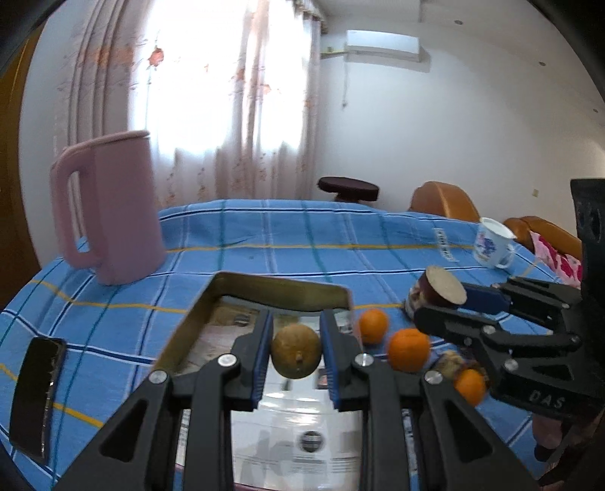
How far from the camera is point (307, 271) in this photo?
1.136 feet

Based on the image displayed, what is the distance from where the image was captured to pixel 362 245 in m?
0.42

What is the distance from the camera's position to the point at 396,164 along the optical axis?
2.22 m

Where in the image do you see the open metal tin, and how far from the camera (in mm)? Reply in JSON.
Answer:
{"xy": [282, 292], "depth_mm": 252}

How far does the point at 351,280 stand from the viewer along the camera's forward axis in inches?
13.15

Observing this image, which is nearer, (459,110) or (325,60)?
(459,110)

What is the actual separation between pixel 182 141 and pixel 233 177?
428mm

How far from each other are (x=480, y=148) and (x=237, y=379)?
293.9 cm

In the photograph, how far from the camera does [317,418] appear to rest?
15.2 centimetres

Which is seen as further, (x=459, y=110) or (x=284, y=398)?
(x=459, y=110)

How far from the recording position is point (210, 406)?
55 millimetres

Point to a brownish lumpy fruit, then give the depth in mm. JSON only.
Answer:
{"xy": [450, 364], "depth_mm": 164}

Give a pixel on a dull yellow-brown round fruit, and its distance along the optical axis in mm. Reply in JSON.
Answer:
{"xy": [296, 356], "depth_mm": 99}

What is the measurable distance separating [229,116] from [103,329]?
1.33 meters

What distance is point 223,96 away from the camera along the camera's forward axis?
1059 millimetres

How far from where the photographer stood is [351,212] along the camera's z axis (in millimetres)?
448

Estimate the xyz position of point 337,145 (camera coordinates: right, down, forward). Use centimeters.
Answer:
(47.1, -127.4, 237.2)

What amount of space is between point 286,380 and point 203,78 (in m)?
1.33

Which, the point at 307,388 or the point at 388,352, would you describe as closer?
the point at 307,388

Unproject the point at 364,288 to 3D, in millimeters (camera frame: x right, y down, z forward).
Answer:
(98, 43, 318)
